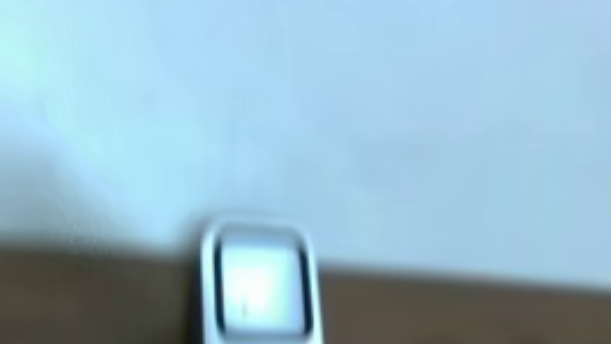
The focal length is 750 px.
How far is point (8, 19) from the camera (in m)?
0.447
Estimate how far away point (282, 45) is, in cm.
47.3
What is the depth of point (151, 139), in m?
0.527
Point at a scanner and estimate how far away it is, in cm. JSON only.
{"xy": [257, 315], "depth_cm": 52.5}
